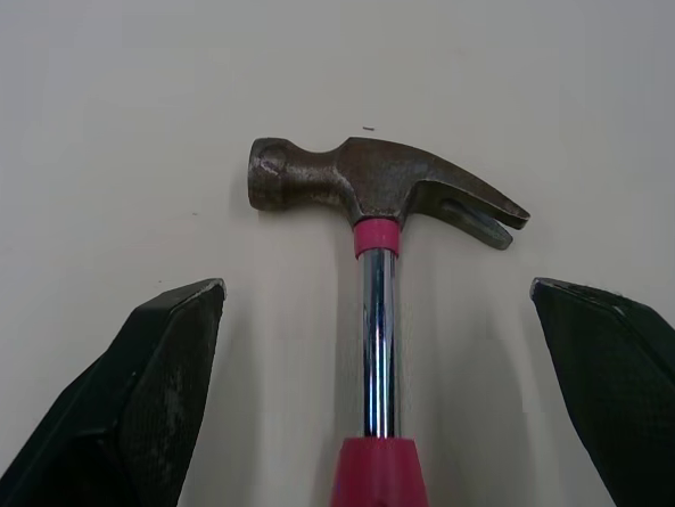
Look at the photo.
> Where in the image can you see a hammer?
column 379, row 180
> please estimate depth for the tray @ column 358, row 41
No tray in view.
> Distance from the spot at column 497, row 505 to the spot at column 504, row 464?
9 millimeters.
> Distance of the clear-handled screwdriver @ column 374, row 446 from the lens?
Not found.
